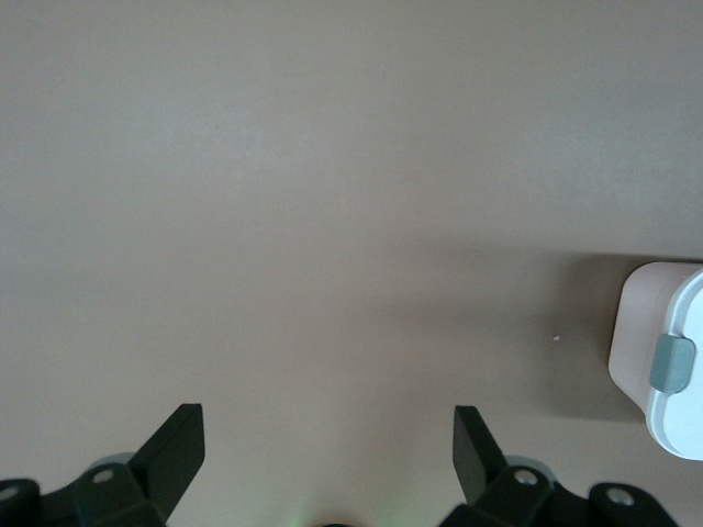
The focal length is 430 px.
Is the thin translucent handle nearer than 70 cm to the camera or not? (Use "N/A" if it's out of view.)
N/A
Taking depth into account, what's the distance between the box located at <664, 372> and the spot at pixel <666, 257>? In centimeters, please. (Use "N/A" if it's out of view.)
Approximately 21.2 cm.
